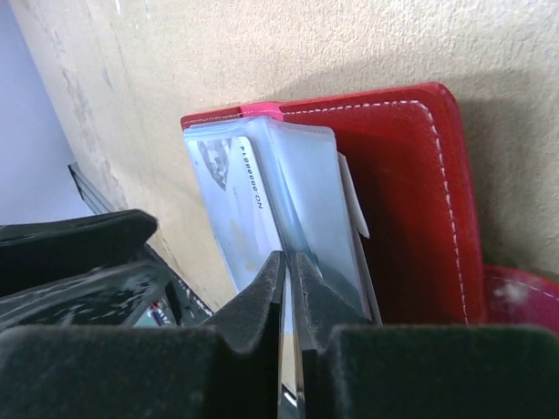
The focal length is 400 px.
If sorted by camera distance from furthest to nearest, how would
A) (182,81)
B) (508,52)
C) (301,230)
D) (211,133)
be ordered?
(182,81), (211,133), (301,230), (508,52)

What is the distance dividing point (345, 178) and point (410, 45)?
3.5cm

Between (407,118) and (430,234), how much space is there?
0.094 ft

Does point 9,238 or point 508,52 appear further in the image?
point 9,238

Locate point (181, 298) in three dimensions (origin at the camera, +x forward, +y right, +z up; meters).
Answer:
(0.390, -0.097, -0.087)

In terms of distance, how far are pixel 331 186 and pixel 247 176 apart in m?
0.044

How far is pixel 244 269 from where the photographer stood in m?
0.184

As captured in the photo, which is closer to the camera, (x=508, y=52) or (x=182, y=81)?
(x=508, y=52)

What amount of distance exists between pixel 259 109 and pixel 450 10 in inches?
2.70

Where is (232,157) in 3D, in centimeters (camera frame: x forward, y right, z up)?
(14.4, -1.7, 1.9)

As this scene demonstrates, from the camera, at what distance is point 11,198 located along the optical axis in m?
0.629

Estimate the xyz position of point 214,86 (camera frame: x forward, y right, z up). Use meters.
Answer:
(0.168, -0.027, 0.052)

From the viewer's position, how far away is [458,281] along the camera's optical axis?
0.306 feet

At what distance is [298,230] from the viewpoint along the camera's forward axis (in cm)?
13.1

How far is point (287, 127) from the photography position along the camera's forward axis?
0.376ft

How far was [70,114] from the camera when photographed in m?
0.475

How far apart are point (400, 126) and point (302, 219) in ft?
0.160

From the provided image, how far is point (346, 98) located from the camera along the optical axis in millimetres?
98

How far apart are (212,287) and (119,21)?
0.183 meters

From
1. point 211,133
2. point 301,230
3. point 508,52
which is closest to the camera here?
point 508,52

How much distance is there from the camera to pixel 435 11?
80mm

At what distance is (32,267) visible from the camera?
174 mm

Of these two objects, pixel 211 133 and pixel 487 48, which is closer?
pixel 487 48
